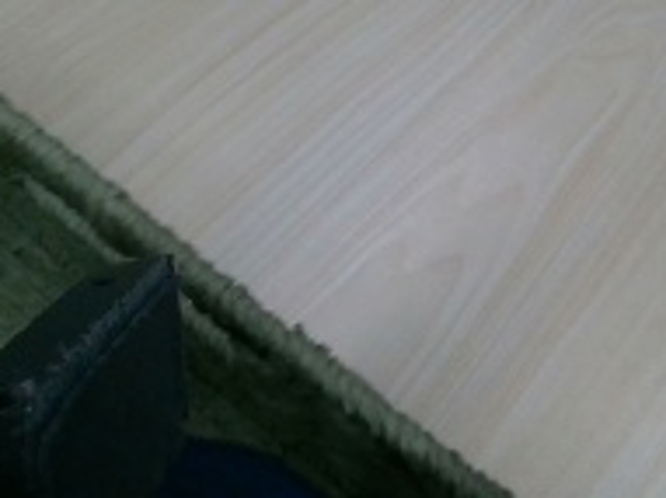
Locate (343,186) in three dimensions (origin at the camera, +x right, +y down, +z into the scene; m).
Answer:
(0.005, -0.025, 0.301)

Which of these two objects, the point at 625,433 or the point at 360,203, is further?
the point at 360,203

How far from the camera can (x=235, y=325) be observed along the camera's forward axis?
0.153 meters

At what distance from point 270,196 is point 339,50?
0.080 metres

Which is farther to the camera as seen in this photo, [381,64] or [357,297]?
[381,64]

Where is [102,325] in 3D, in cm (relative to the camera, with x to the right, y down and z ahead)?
(-2.3, 0.8, 8.1)

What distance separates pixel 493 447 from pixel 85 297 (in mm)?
196

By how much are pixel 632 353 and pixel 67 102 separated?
24.4 cm

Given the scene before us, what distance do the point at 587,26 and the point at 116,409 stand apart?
12.60 inches

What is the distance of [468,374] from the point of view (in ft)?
0.870

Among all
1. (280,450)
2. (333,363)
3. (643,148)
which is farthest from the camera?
(643,148)

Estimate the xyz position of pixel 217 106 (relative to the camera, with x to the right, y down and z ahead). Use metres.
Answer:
(-0.047, -0.059, 0.319)

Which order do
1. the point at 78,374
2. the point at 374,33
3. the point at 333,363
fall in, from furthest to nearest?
1. the point at 374,33
2. the point at 333,363
3. the point at 78,374

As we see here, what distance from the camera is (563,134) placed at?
12.32 inches

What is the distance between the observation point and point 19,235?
0.937ft

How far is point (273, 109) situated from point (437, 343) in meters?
0.121

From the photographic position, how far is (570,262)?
0.934 feet

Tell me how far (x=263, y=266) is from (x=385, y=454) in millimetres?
147

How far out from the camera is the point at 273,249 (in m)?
0.289

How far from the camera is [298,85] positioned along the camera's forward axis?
325 millimetres

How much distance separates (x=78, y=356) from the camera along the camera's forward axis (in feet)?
0.247

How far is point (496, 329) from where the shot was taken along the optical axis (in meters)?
0.273

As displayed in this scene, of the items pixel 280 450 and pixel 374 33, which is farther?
pixel 374 33
